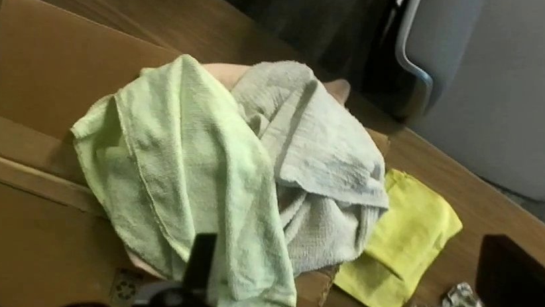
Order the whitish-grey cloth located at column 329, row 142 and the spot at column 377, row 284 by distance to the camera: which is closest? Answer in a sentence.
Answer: The whitish-grey cloth located at column 329, row 142 sits closer.
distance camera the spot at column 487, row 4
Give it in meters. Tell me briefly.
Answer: 0.979 meters, roughly.
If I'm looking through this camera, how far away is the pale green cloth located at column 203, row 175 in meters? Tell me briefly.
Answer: 0.479 meters or so.
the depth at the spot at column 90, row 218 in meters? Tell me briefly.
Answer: Looks like 0.555 meters.
